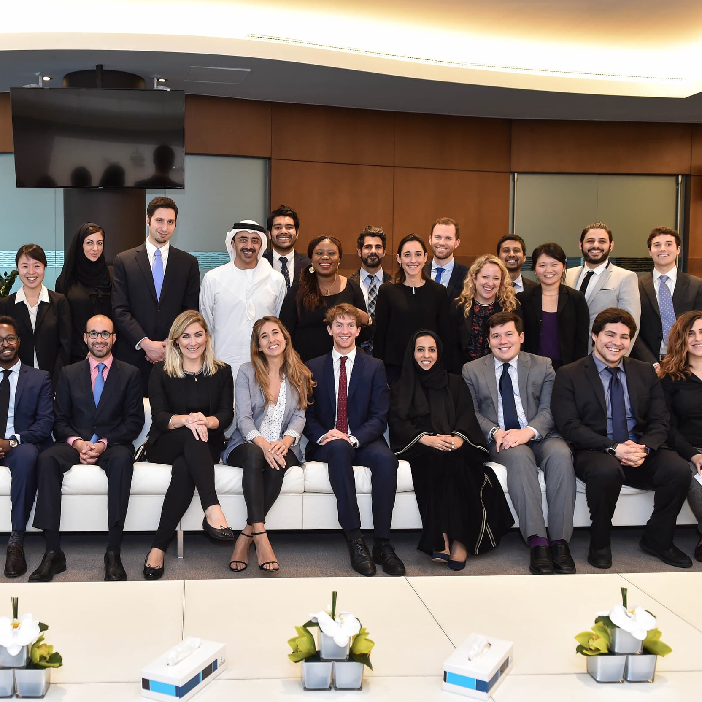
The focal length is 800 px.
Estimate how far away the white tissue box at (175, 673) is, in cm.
208.0
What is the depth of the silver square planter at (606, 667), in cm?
217.6
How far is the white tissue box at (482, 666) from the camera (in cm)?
211.1
